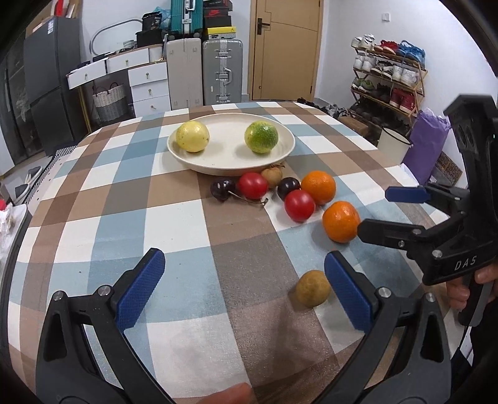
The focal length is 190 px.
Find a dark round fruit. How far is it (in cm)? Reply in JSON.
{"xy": [289, 184], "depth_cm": 20.3}
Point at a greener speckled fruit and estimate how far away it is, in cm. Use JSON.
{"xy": [261, 135], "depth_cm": 25.2}
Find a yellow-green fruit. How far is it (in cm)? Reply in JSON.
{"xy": [313, 288], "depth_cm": 11.6}
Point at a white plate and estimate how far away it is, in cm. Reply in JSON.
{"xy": [227, 154], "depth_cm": 28.1}
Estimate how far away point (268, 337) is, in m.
0.11
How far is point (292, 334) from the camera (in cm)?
11.0
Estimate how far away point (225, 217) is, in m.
0.20
